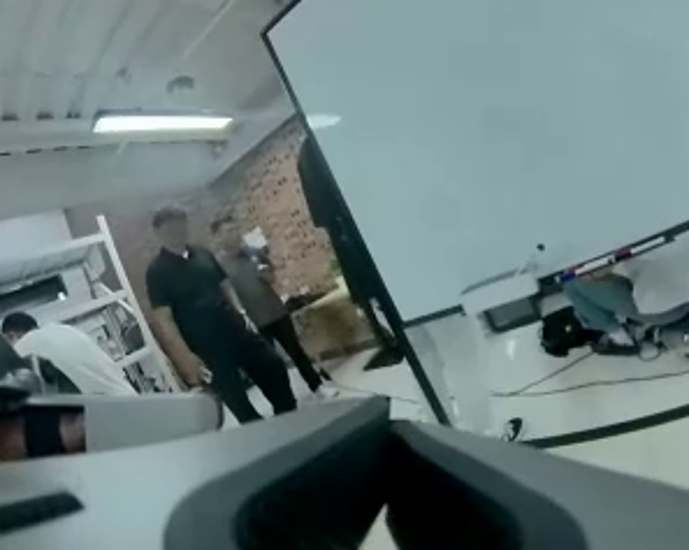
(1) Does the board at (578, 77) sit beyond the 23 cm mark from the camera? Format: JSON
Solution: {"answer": true}
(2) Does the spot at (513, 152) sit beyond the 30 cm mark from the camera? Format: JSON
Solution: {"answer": true}
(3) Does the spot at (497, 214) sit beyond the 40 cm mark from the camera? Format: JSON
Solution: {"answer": true}
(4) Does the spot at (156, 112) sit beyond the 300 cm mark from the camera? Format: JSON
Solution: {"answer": false}
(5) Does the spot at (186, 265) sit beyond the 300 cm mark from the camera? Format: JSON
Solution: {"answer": false}
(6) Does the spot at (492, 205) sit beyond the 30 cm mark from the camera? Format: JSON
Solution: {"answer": true}
